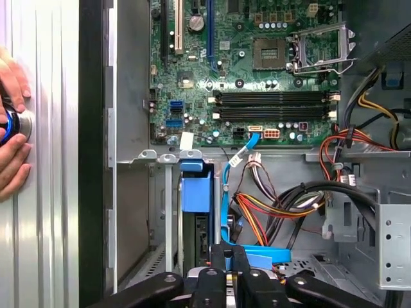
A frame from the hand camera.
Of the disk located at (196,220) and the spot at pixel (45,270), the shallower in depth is the disk located at (196,220).
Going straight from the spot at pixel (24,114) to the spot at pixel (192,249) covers 33.5 centimeters.
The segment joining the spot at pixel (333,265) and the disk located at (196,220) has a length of 22.4 centimeters.
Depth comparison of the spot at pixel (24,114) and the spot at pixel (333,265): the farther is the spot at pixel (24,114).
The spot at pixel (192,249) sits 20.1 centimeters from the camera.
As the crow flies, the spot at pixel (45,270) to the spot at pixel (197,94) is 34.5 centimeters.
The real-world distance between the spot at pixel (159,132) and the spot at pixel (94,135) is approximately 15.8 centimeters.
